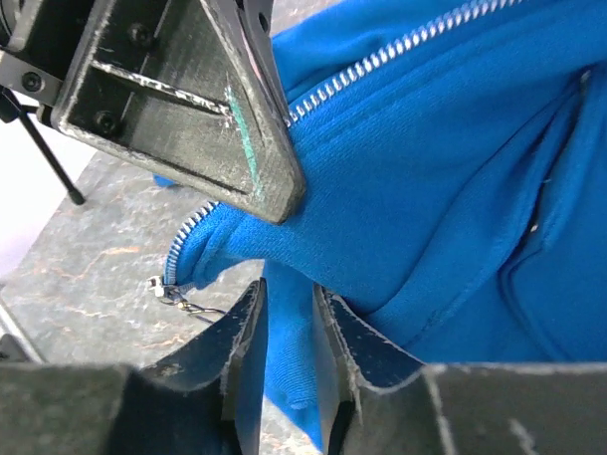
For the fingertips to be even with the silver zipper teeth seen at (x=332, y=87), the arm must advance 0.021 m.
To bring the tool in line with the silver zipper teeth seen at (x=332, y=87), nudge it right.
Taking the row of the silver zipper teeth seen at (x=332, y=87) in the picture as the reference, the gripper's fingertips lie below it.
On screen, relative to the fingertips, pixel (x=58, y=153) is higher.
